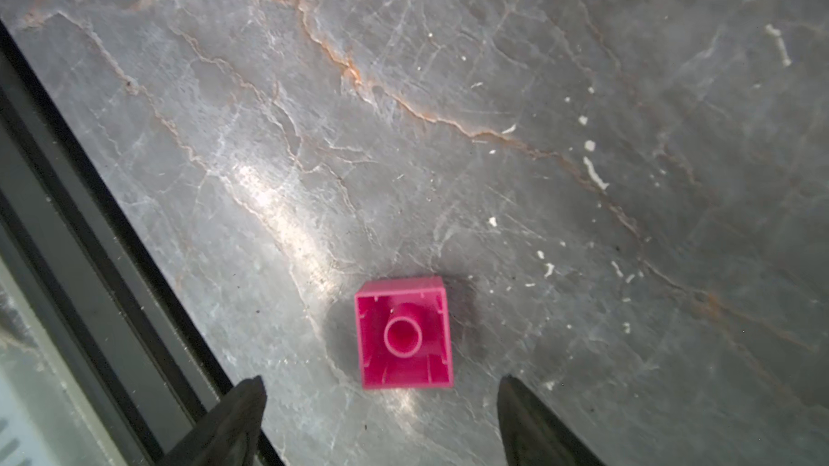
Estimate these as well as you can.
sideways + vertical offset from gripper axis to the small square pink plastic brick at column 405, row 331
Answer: 0.3 inches right; 0.2 inches up.
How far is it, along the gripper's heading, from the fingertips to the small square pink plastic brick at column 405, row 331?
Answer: 0.7 inches.
